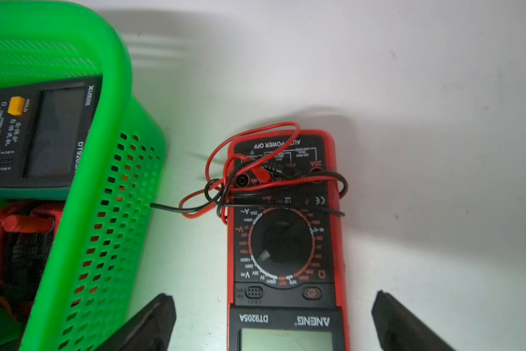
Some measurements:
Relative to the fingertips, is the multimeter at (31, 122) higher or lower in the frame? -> Higher.
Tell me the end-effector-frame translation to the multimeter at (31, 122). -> 6.8 in to the left / 2.3 in up / 3.4 in forward.
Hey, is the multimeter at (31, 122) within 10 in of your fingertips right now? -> Yep.
